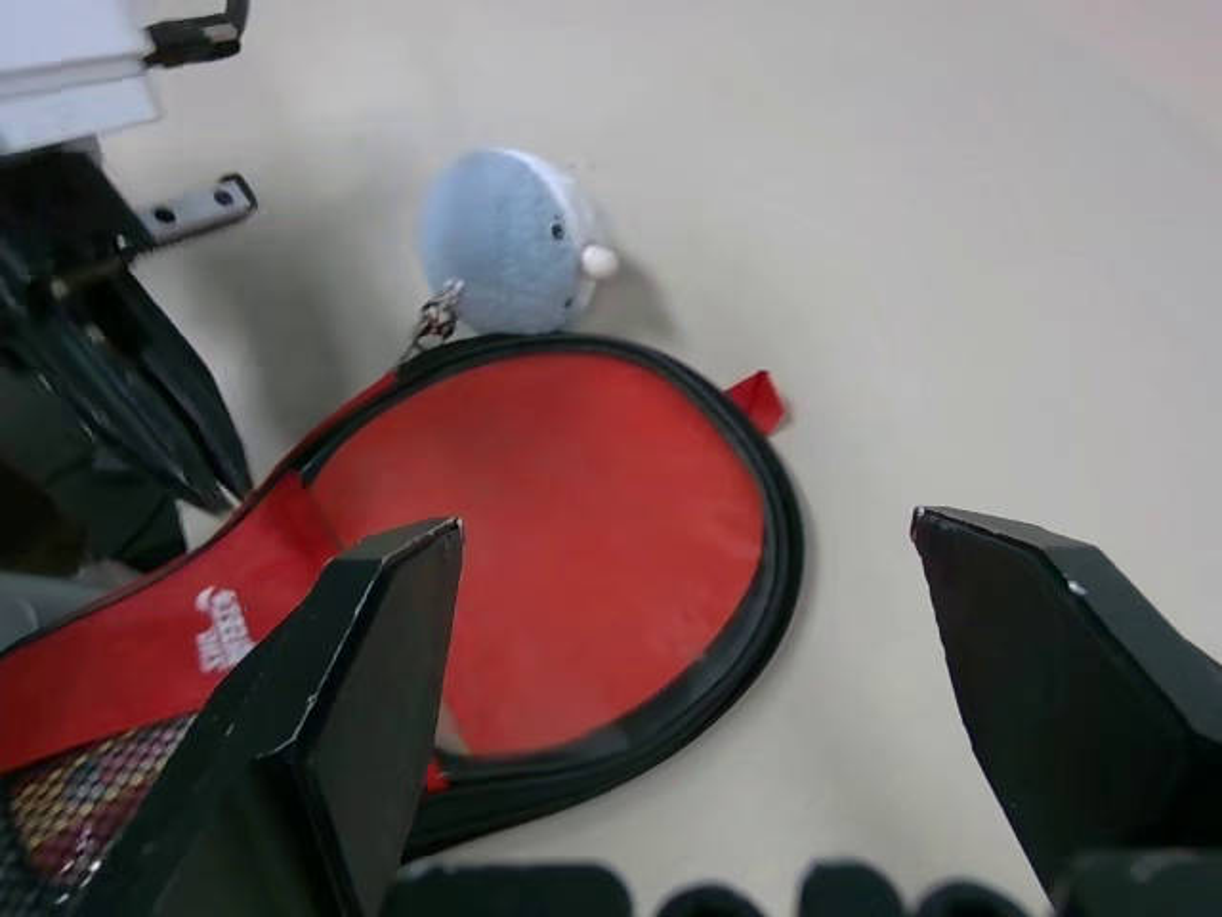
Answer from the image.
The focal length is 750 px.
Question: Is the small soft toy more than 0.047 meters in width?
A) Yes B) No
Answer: A

